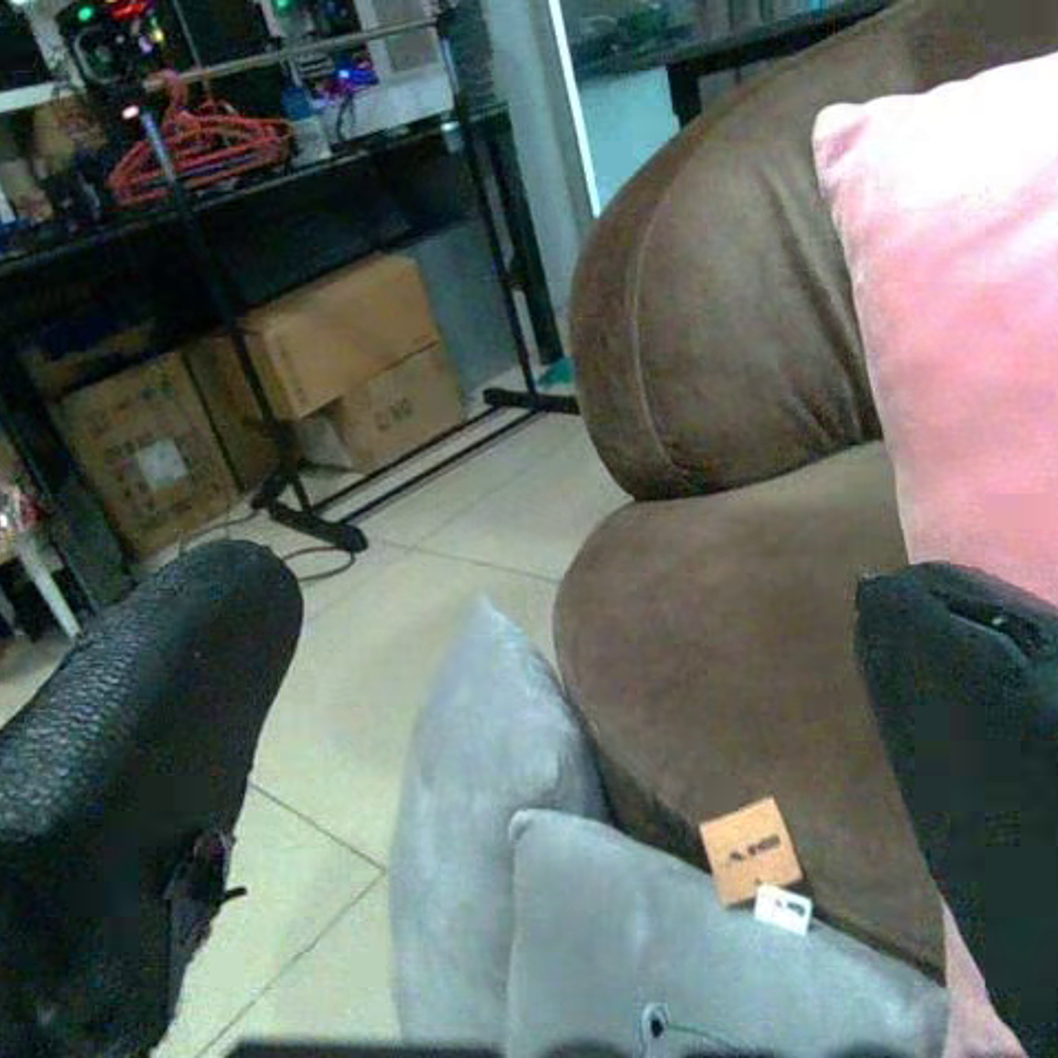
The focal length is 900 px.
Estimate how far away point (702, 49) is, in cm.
108.7
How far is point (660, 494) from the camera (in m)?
0.82
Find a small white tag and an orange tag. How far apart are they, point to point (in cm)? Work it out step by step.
Small white tag: pixel (783, 909), depth ~ 43.7 cm
Orange tag: pixel (748, 843), depth ~ 47.4 cm
Difference in the image plane ~ 2.1 cm
Depth difference = 47.4 - 43.7 = 3.7 cm
Straight-line distance = sqrt(difference in the image plane**2 + depth difference**2) = sqrt(2.1**2 + 3.7**2) = 4.3 cm
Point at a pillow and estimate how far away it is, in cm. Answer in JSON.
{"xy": [499, 743], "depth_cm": 62.2}
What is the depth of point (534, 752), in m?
0.59
